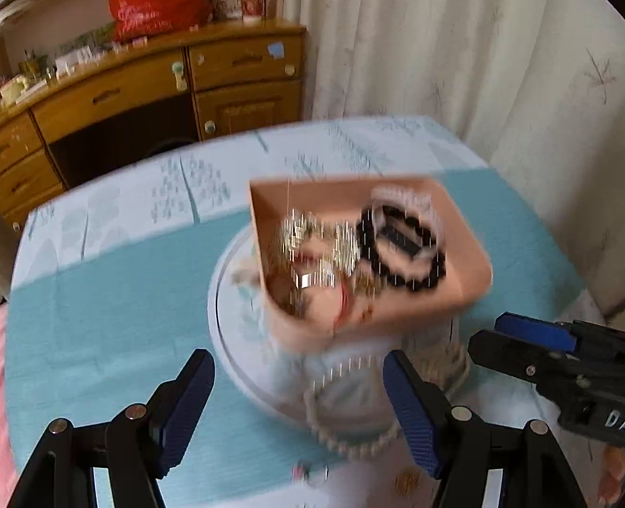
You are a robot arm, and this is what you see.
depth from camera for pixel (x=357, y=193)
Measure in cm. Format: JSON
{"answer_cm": 25.2}
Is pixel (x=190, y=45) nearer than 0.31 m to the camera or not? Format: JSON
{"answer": false}
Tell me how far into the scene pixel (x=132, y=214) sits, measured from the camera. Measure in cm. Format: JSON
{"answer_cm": 25.7}
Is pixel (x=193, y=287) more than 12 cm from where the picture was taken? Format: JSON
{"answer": true}
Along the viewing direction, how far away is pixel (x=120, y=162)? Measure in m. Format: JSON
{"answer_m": 1.002}
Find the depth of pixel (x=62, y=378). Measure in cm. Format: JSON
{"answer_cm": 15.1}
